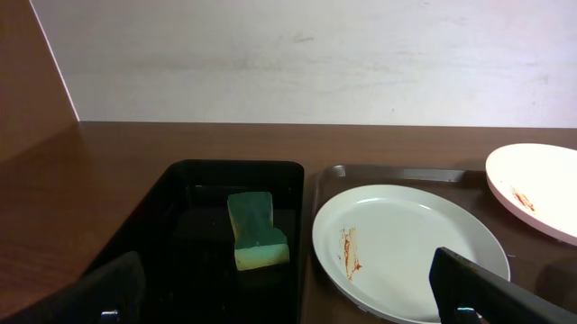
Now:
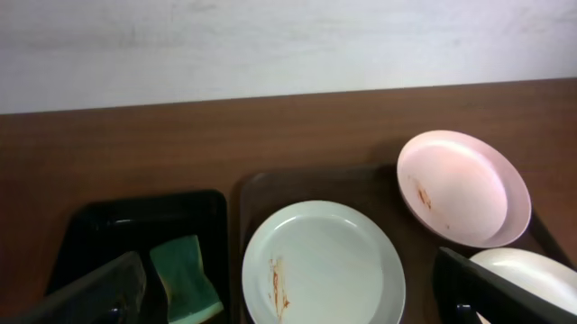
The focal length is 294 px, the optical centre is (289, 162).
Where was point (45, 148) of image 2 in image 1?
[159, 141]
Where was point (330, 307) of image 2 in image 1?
[410, 279]
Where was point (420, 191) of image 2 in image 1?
[517, 194]
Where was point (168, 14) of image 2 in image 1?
[276, 45]
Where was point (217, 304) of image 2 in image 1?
[284, 245]
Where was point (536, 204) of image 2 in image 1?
out of view
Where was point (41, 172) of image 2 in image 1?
[152, 153]
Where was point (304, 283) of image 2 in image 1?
[379, 254]
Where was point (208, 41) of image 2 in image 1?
[303, 69]
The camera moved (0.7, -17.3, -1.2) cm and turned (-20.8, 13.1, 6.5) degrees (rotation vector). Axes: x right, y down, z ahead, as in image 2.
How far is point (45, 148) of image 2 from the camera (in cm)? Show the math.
In image 1: (159, 141)
Lens distortion: small
Without the rotation = (159, 141) rotated by (20.8, -13.1, -6.5) degrees = (39, 37)
Disparity in y = 37 - 148 = -111 px
Pixels from centre = 37 - 162 = -125 px
Depth = (focal length * move down - pixels from centre * move ahead) / disparity = (294 * (-17.3) - (-125) * (-1.2)) / (-111) = (-5086.2 - 150) / (-111) = -5236.2 / (-111) = 47.2 cm
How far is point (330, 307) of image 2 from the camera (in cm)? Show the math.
In image 1: (410, 279)
Lens distortion: small
Without the rotation = (410, 279) rotated by (20.8, -13.1, -6.5) degrees = (337, 154)
Disparity in y = 154 - 307 = -153 px
Pixels from centre = 154 - 162 = -8 px
Depth = (focal length * move down - pixels from centre * move ahead) / disparity = (294 * (-17.3) - (-8) * (-1.2)) / (-153) = (-5086.2 - 9.6) / (-153) = -5095.8 / (-153) = 33.3 cm
